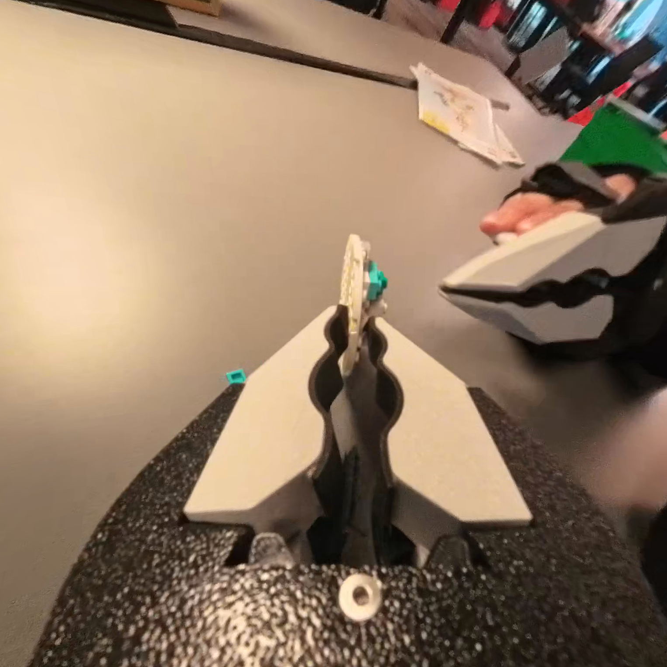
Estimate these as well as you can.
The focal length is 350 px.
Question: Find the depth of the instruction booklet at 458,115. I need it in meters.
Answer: 0.481 meters.

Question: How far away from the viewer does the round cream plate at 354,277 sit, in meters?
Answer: 0.139 meters.

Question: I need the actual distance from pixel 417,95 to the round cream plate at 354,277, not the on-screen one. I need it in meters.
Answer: 0.444 meters.

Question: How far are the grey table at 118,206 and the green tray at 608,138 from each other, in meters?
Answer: 0.603 meters.

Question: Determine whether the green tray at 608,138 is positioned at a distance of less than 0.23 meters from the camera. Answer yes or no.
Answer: No.

